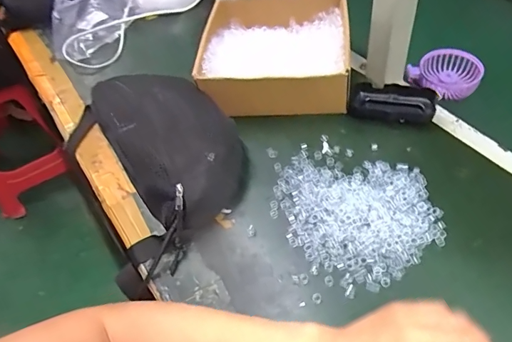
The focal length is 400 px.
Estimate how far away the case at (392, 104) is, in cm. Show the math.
Edge pixels: (348, 100), (436, 109)
Actual size ≈ 11.9 cm
Size in the image = √((436 - 348)² + (109 - 100)²) = 88 px
Distance from the camera = focal length × actual size / size in the image = 400 × 11.9 / 88 = 54.1 cm
